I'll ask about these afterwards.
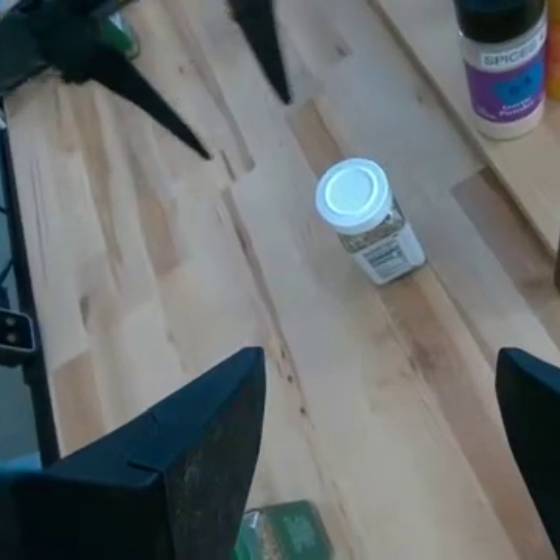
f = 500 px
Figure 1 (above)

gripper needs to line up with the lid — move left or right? right
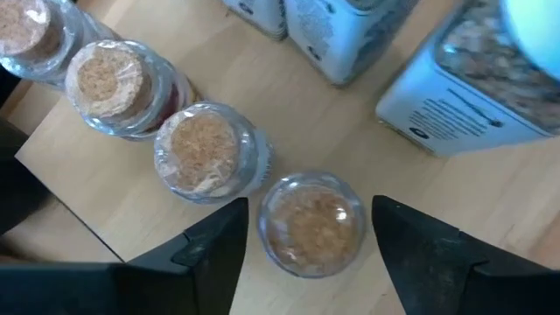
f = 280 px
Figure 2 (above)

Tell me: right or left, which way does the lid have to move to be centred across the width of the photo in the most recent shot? left
